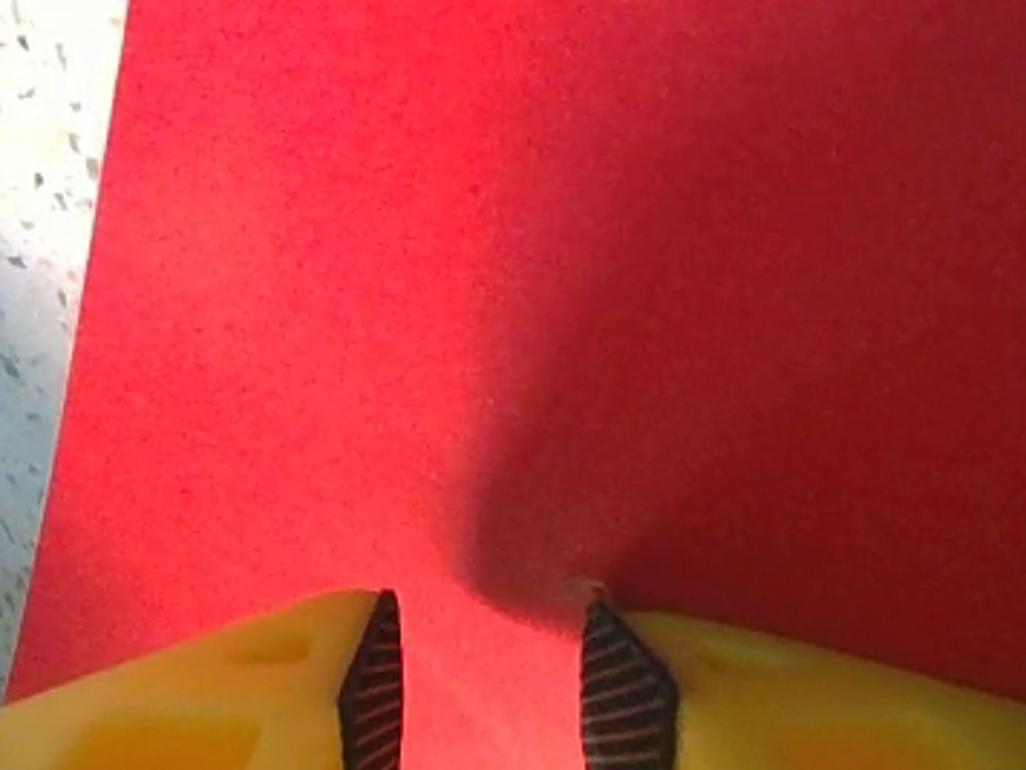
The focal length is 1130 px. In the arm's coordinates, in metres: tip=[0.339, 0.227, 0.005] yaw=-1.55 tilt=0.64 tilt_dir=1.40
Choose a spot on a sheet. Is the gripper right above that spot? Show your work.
Sheet: pixel (667, 160)
Going straight down, the gripper lands at: (532, 626)
Gap right in the image ≈ 0.011 m
Gap up in the image ≈ 0.043 m
Image right, in the arm's axes = (cos(yaw), sin(yaw)) = (cos(-1.55), sin(-1.55)) = (0.021, -1.000)
Image up, in the arm's axes = (-sin(yaw), cos(yaw)) = (1.000, 0.021)
Move = gap right * image right + gap up * image up = 0.011 * (0.021, -1.000) + 0.043 * (1.000, 0.021) = (0.043, -0.010) m
New position = tip + move = (0.339, 0.227) + (0.043, -0.010) = (0.382, 0.217) m
Length of the move = sqrt(0.043^2 + (-0.010)^2) = 0.044 m
Lined up (within 0.02 m)? 0.044 >= 0.02, so no
